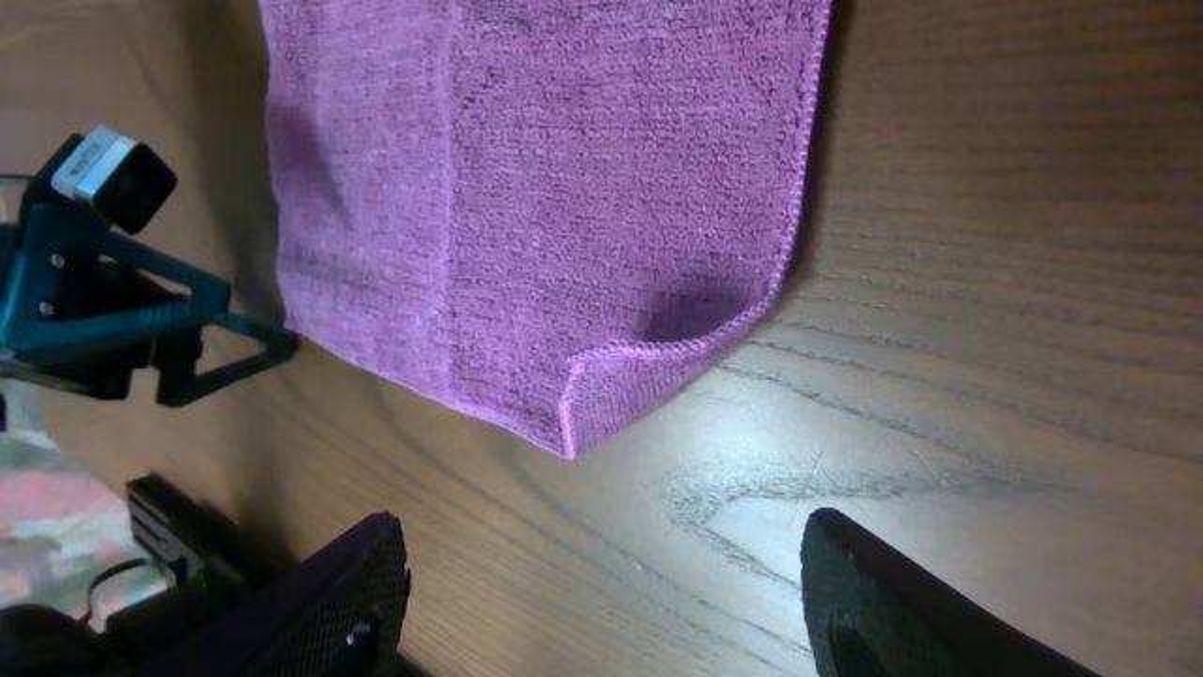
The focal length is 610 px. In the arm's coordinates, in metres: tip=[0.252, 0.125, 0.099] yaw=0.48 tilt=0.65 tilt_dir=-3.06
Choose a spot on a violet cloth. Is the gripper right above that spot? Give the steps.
Violet cloth: pixel (540, 149)
Spot straight below the gripper: (810, 395)
Error right in the image ≈ -0.105 m
Error up in the image ≈ 0.078 m
Image right, in the arm's axes = (cos(yaw), sin(yaw)) = (cos(0.48), sin(0.48)) = (0.887, 0.462)
Image up, in the arm's axes = (-sin(yaw), cos(yaw)) = (-0.462, 0.887)
Move = error right * image right + error up * image up = -0.105 * (0.887, 0.462) + 0.078 * (-0.462, 0.887) = (-0.129, 0.021) m
Target = tip + move = (0.252, 0.125) + (-0.129, 0.021) = (0.123, 0.146) m
Length of the move = sqrt((-0.129)^2 + 0.021^2) = 0.131 m
Lined up (within 0.02 m)? 0.131 >= 0.02, so no
